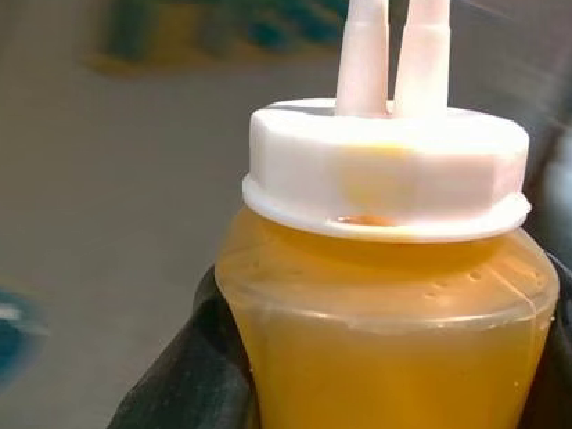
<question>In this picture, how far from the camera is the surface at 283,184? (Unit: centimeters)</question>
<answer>6.4</answer>
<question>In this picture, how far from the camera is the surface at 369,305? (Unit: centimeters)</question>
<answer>5.9</answer>
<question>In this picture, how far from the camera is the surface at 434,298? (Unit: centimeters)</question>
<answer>6.0</answer>
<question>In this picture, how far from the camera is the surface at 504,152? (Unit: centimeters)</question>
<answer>6.1</answer>
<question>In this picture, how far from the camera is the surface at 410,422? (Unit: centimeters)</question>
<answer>6.2</answer>
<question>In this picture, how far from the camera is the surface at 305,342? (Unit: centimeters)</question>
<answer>6.0</answer>
